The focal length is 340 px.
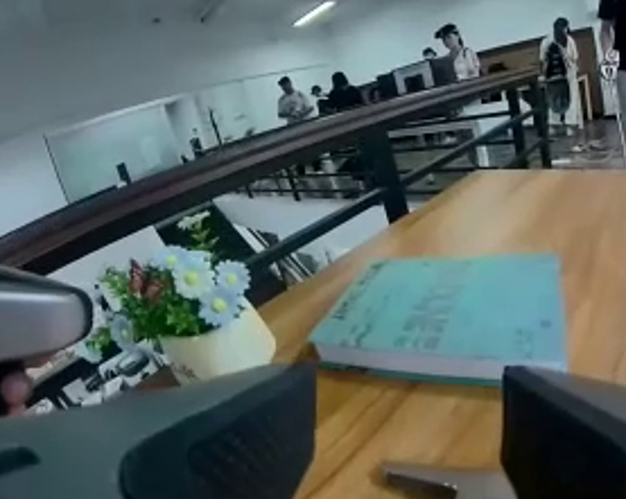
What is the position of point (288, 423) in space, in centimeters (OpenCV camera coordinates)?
(-0.8, 4.7, 9.0)

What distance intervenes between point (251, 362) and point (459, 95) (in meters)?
1.042

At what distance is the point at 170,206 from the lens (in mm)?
591

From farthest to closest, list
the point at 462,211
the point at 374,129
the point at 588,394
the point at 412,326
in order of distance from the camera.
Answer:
the point at 374,129 > the point at 462,211 > the point at 412,326 > the point at 588,394

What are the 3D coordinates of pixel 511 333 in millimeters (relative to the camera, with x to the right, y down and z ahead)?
(165, 77, 256)

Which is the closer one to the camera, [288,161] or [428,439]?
[428,439]

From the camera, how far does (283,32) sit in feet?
17.071

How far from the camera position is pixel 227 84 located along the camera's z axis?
5.214 m

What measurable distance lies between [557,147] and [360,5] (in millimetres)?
4133

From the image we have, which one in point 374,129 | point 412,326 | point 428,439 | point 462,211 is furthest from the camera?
point 374,129

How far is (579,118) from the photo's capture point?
10.186ft

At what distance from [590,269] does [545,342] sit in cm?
17.4

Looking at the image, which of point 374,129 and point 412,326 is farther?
point 374,129

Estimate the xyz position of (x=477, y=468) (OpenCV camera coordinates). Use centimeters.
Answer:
(10.6, 16.0, 20.3)

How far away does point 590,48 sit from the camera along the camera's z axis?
2.927 m

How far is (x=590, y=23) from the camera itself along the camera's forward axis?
2.774 metres

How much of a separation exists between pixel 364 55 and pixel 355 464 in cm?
595.8

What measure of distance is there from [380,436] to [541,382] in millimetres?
223

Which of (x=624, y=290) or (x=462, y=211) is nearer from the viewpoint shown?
(x=624, y=290)

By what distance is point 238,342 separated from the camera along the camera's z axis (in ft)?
1.184

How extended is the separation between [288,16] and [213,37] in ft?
4.311

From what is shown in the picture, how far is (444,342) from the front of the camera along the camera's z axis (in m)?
0.282

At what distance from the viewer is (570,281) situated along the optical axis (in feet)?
1.047
